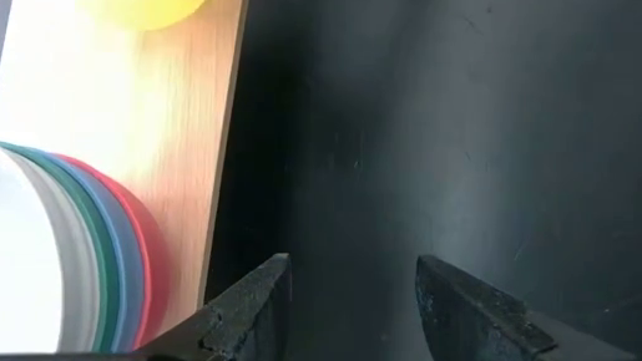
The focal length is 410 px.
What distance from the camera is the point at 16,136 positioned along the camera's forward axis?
31.4cm

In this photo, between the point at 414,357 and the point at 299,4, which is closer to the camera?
the point at 414,357

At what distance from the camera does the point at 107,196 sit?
0.701ft

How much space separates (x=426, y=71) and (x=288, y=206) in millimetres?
200

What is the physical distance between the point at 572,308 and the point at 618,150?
0.156m

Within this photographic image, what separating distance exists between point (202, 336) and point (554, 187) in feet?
1.330

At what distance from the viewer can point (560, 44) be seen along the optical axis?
1.326 feet

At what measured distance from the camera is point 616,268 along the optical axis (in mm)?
368

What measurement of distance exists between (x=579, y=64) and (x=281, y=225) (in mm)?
337

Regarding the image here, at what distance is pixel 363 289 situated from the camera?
1.316ft

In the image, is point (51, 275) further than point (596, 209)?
No

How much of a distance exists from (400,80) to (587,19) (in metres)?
0.189

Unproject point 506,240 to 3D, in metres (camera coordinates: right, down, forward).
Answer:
(0.179, 0.059, 0.386)

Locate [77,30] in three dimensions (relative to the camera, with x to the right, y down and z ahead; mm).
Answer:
(-191, -118, 319)

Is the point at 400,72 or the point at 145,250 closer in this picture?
the point at 145,250

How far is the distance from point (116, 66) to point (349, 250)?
10.38 inches

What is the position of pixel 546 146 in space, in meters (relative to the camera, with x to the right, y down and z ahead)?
(0.218, -0.033, 0.393)

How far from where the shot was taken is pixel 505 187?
15.48 inches

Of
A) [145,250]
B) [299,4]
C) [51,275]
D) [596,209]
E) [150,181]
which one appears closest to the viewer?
[51,275]

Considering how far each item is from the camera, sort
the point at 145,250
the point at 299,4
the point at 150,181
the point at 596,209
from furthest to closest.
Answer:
the point at 299,4, the point at 596,209, the point at 150,181, the point at 145,250

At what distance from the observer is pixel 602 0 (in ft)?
1.324

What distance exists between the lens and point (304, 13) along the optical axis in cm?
45.3

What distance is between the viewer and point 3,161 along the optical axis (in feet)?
0.555
